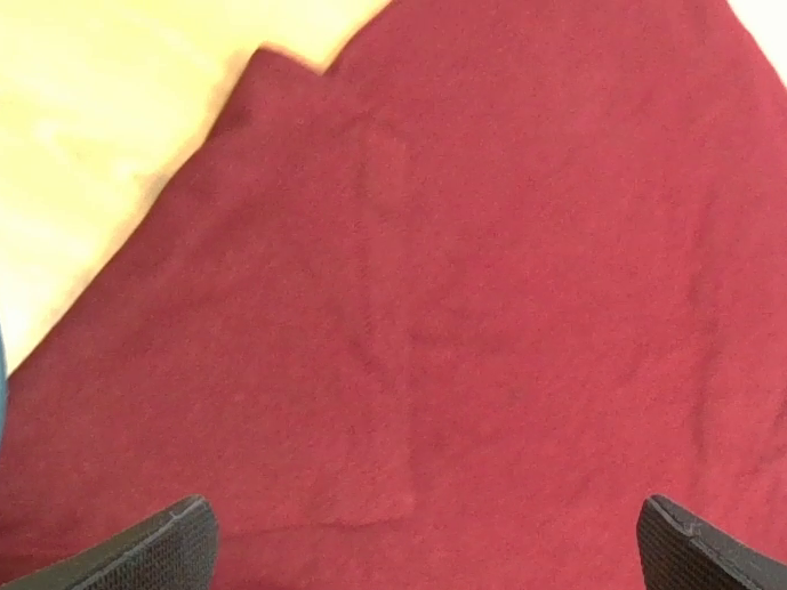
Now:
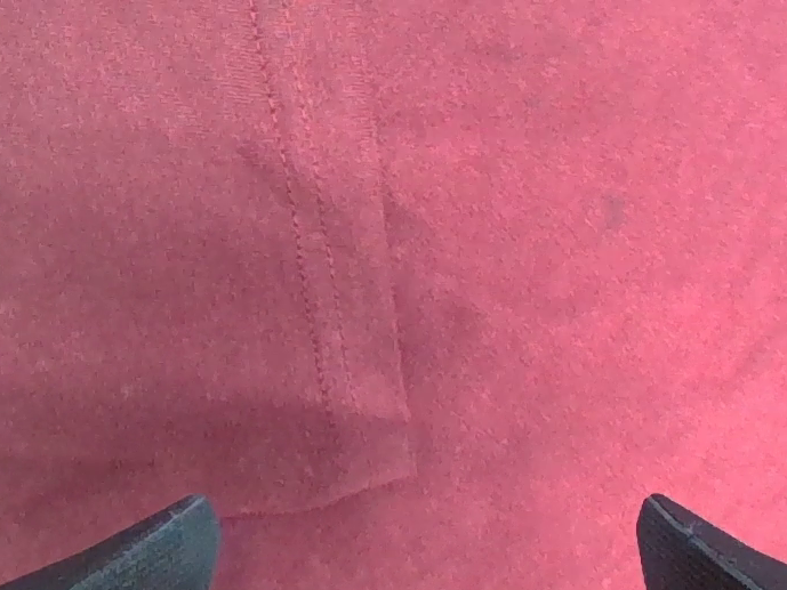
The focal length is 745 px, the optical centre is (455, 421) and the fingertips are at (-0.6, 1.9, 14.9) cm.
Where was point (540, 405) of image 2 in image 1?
[474, 492]
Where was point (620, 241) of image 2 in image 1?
[515, 410]
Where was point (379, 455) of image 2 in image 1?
[393, 505]
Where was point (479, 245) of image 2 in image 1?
[448, 401]
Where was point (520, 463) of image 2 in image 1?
[462, 524]
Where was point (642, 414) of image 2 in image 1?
[527, 507]
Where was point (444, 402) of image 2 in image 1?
[426, 482]
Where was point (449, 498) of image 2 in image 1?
[425, 538]
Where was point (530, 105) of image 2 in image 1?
[475, 339]
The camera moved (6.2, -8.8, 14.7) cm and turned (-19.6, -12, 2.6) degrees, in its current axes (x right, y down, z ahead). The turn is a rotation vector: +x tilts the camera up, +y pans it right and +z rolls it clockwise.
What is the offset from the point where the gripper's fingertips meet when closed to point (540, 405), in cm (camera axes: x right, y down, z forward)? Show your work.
In image 1: (474, 492)
Lens distortion: small
Without the rotation = (474, 492) rotated by (19.6, 12, -2.6) degrees = (635, 226)
Parallax in y = 226 − 405 = -179 px
Pixels from centre = 226 − 421 = -195 px
Depth = (focal length × move down − pixels from centre × move ahead) ÷ parallax = (745 × (-8.8) − (-195) × 14.7) ÷ (-179) = (-6556 − (-2866.5)) ÷ (-179) = -3689.5 ÷ (-179) = 20.6 cm
Right of the camera = (x − centre x) × depth ÷ focal length = (540 − 455) × 20.6 ÷ 745 = 2.4 cm
Down from the camera = (y − centre y) × depth ÷ focal length = (405 − 421) × 20.6 ÷ 745 = -0.4 cm
Offset = (right, down, depth) − fingertips = (2.4, -0.4, 20.6) − (-0.6, 1.9, 14.9) = (3.0, -2.3, 5.7) cm
Between the fingers? no
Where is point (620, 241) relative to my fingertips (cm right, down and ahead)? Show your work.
In image 1: (515, 410)
Lens distortion: small
Without the rotation = (515, 410) rotated by (19.6, 12, -2.6) degrees = (682, 129)
Parallax in y = 129 − 241 = -112 px
Pixels from centre = 129 − 421 = -292 px
Depth = (focal length × move down − pixels from centre × move ahead) ÷ parallax = (745 × (-8.8) − (-292) × 14.7) ÷ (-112) = (-6556 − (-4292.4)) ÷ (-112) = -2263.6 ÷ (-112) = 20.2 cm
Right of the camera = (x − centre x) × depth ÷ focal length = (620 − 455) × 20.2 ÷ 745 = 4.5 cm
Down from the camera = (y − centre y) × depth ÷ focal length = (241 − 421) × 20.2 ÷ 745 = -4.9 cm
Offset = (right, down, depth) − fingertips = (4.5, -4.9, 20.2) − (-0.6, 1.9, 14.9) = (5.1, -6.8, 5.3) cm
Between the fingers? no
